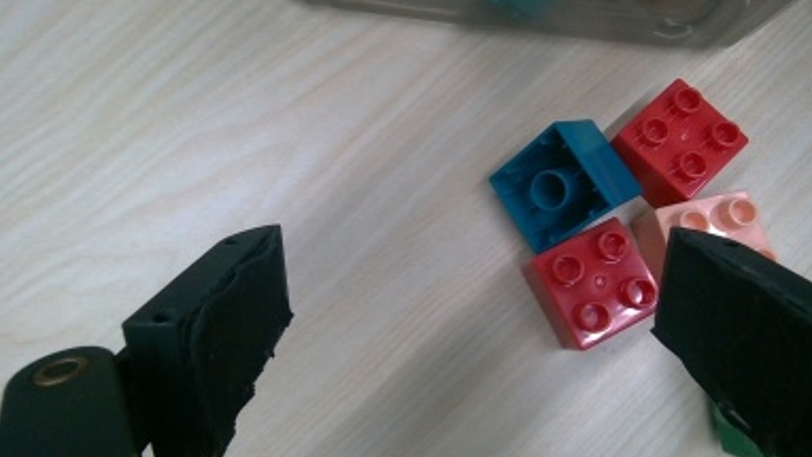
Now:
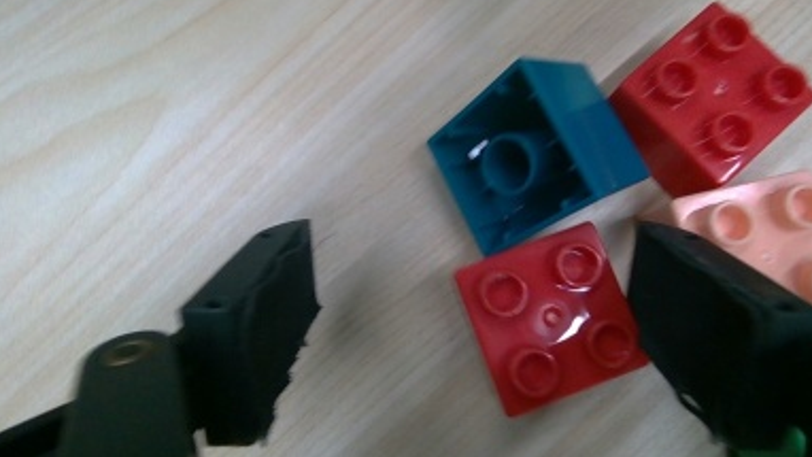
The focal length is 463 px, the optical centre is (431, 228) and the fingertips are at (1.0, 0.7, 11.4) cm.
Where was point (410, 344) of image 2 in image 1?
[479, 313]
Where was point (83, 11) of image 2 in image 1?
[235, 83]
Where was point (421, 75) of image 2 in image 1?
[478, 127]
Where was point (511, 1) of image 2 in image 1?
[538, 74]
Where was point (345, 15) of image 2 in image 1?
[422, 84]
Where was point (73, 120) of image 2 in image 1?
[229, 158]
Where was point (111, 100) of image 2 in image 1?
[256, 145]
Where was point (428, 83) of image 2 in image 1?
[483, 133]
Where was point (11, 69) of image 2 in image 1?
[184, 124]
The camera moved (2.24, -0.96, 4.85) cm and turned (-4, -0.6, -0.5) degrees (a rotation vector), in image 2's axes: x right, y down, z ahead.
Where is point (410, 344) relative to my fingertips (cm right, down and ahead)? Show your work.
Same point in image 1: (479, 313)
Lens distortion: small
Corrected for the turn = (479, 313) rotated by (4, 0.6, 0.5) degrees = (483, 280)
Shift in x = 483 - 410 = 73 px
Pixels from centre = 483 - 431 = 52 px
Depth = (focal length * move right - pixels from centre * move ahead) / shift = (463 * 2.24 - 52 * 4.85) / 73 = (1037.12 - 252.2) / 73 = 784.92 / 73 = 10.8 cm
Right of the camera = (x - centre x) * depth / focal length = (410 - 431) * 10.8 / 463 = -0.5 cm
Down from the camera = (y - centre y) * depth / focal length = (344 - 228) * 10.8 / 463 = 2.7 cm
Offset = (right, down, depth) - fingertips = (-0.5, 2.7, 10.8) - (1.0, 0.7, 11.4) = (-1.5, 2.0, -0.6) cm
Between the fingers? maybe
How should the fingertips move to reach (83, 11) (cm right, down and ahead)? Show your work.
Same point in image 1: (235, 83)
Lens distortion: small
Corrected for the turn = (235, 83) rotated by (4, 0.6, 0.5) degrees = (237, 46)
Shift in x = 237 - 83 = 154 px
Pixels from centre = 237 - 431 = -194 px
Depth = (focal length * move right - pixels from centre * move ahead) / shift = (463 * 2.24 - (-194) * 4.85) / 154 = (1037.12 - (-940.9)) / 154 = 1978.02 / 154 = 12.8 cm
Right of the camera = (x - centre x) * depth / focal length = (83 - 431) * 12.8 / 463 = -9.6 cm
Down from the camera = (y - centre y) * depth / focal length = (11 - 228) * 12.8 / 463 = -6.0 cm
Offset = (right, down, depth) - fingertips = (-9.6, -6.0, 12.8) - (1.0, 0.7, 11.4) = (-10.6, -6.7, 1.4) cm
Between the fingers? no
